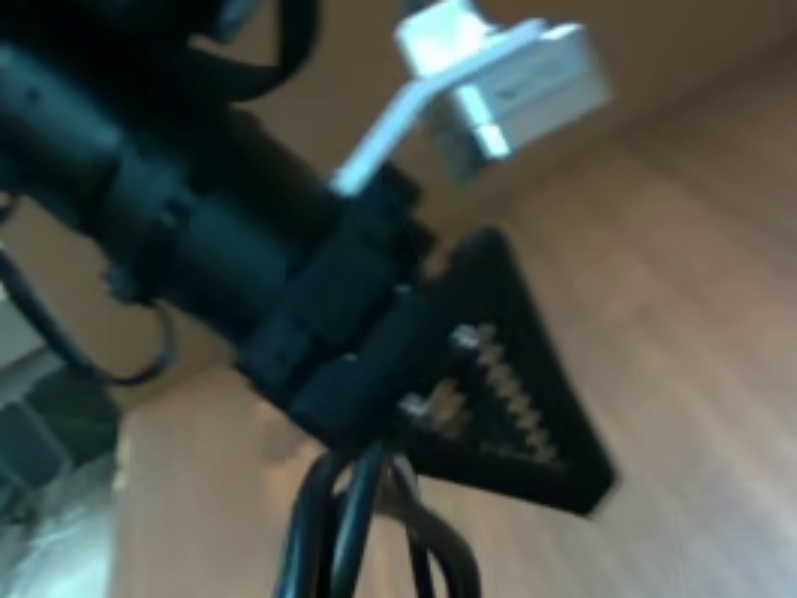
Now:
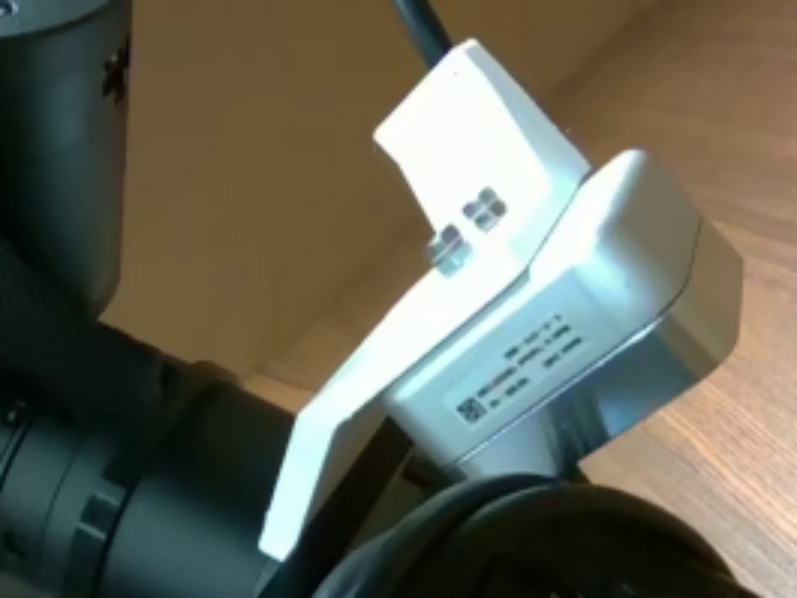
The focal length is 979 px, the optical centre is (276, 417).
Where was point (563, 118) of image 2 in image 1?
[684, 129]
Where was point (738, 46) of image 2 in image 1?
out of view
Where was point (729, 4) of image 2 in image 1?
out of view
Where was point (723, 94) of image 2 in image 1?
out of view
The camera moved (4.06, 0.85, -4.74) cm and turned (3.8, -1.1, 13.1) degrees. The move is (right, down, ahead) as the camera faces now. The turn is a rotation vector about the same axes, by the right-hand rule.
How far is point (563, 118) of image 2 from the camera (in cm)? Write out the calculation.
In image 1: (684, 129)
Lens distortion: small
Corrected for the turn = (684, 129) rotated by (-3.8, 1.1, -13.1) degrees = (630, 111)
Disparity in x = 630 - 563 = 67 px
Pixels from centre = 630 - 276 = 354 px
Depth = (focal length * move right - pixels from centre * move ahead) / disparity = (979 * 4.06 - 354 * (-4.74)) / 67 = (3974.74 - (-1677.96)) / 67 = 5652.7 / 67 = 84.4 cm
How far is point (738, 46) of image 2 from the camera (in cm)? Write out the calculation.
In image 1: out of view, so can't triangulate
Estimated depth: about 72.8 cm
